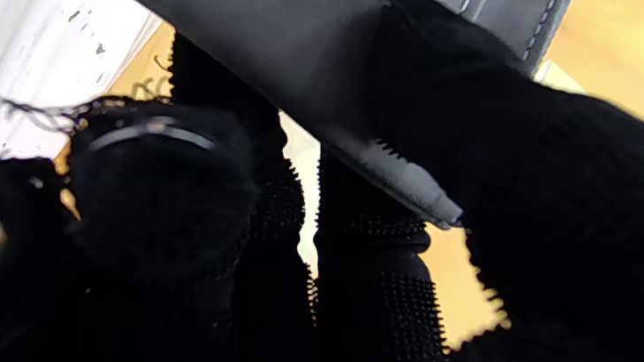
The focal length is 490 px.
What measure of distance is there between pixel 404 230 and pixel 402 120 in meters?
0.035

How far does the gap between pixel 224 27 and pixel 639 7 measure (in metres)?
0.745

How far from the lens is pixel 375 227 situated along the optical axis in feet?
0.358

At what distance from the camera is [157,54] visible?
523mm

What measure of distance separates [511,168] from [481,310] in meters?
0.524

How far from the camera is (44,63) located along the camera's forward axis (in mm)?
308

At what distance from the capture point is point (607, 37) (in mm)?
643

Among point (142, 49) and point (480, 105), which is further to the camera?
point (142, 49)

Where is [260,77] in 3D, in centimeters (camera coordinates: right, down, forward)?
(-1.2, -2.1, 9.5)

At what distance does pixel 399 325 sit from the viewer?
10.3 cm

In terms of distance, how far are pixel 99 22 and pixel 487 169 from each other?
0.368 metres

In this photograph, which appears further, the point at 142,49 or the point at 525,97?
the point at 142,49

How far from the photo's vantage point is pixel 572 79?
61.9 centimetres

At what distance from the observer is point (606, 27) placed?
64.7 centimetres

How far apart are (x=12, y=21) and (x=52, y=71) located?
9.9 centimetres

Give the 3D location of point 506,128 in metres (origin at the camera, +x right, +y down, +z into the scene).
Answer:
(0.024, -0.007, 0.069)

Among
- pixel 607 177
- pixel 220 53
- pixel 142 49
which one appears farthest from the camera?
pixel 142 49

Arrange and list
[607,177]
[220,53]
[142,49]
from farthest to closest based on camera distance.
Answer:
1. [142,49]
2. [220,53]
3. [607,177]

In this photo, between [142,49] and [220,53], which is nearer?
[220,53]

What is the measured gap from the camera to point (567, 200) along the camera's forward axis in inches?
2.39

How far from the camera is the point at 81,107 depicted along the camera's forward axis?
1.464 ft

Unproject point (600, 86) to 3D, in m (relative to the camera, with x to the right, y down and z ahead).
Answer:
(0.332, -0.116, 0.630)
